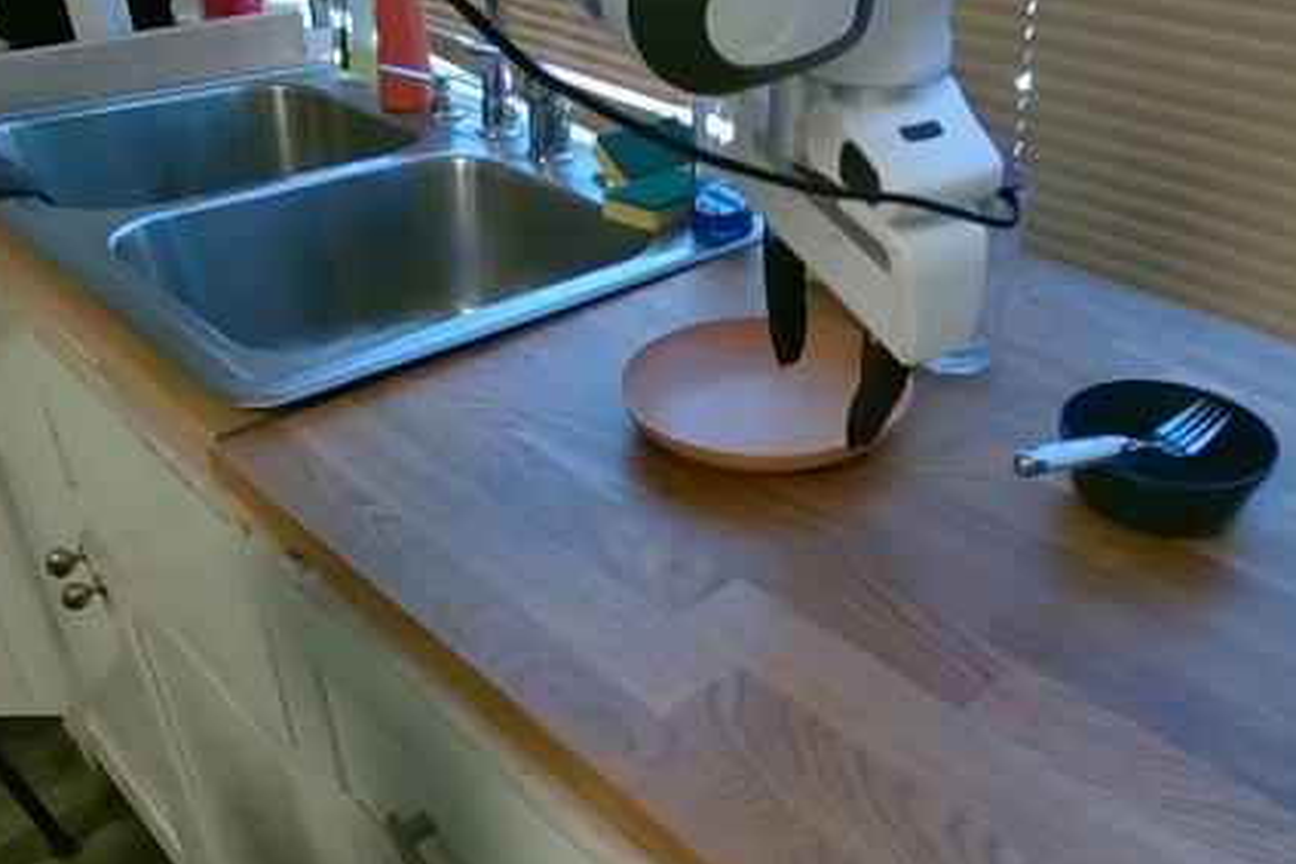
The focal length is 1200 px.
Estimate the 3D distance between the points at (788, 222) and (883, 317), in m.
0.097
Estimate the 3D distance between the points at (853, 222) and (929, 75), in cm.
8.0
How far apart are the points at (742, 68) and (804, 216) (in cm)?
15.9
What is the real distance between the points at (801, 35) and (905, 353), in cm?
16.3
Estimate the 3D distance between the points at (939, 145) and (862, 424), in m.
0.171
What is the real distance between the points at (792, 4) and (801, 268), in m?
0.231
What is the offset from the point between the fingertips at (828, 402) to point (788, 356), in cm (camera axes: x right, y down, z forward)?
-2.3, -2.9, 2.0
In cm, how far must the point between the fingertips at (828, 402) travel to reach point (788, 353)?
4.2
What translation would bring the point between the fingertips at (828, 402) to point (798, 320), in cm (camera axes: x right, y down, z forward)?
-1.8, -4.9, 0.5
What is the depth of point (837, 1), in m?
0.479
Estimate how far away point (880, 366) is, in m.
0.622
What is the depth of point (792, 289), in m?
0.699
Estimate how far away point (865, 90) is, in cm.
53.7
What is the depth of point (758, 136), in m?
0.661
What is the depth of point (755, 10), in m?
0.466
